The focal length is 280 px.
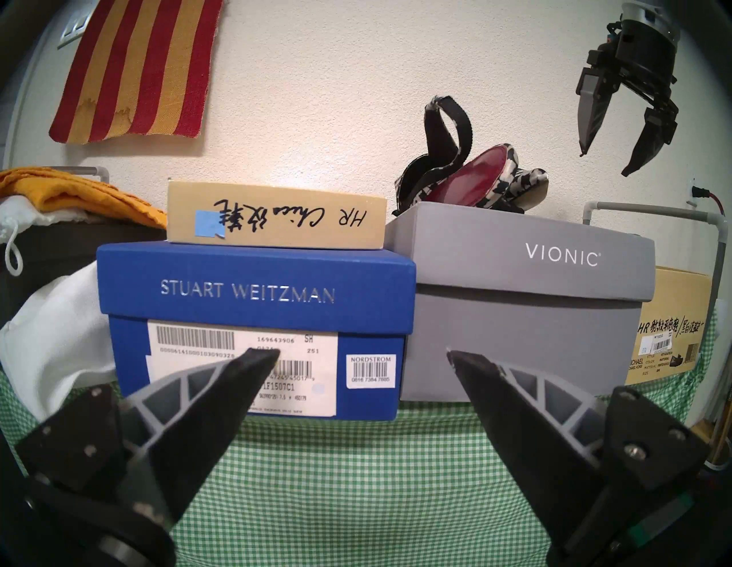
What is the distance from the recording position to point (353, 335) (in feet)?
0.489

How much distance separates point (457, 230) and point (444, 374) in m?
0.089

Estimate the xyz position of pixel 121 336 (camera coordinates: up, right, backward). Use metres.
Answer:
(-0.031, -0.137, -0.137)

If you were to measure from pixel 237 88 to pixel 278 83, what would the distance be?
0.069 m

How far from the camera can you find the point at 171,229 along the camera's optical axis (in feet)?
0.555

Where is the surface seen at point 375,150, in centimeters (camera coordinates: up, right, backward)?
(22.0, 1.9, -45.3)

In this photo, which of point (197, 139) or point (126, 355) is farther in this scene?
point (197, 139)

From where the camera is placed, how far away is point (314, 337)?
147 millimetres

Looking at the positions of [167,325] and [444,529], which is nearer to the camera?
[167,325]

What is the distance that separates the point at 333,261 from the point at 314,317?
3.1cm

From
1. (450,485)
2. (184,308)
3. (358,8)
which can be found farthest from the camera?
(358,8)

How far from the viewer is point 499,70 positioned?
440 millimetres

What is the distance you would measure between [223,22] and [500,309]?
2.031 ft

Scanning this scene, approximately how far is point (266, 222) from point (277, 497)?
195mm

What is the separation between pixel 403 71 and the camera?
43.2cm

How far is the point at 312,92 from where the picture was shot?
428mm

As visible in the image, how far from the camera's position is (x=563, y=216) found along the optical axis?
49.7 centimetres

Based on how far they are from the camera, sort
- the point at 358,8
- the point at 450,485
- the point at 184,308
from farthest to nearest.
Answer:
1. the point at 358,8
2. the point at 450,485
3. the point at 184,308

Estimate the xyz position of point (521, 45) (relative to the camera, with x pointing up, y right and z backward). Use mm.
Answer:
(450, 300, -432)

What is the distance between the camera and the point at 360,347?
0.150 metres

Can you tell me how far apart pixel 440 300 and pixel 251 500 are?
0.198 m

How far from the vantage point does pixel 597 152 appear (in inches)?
18.88
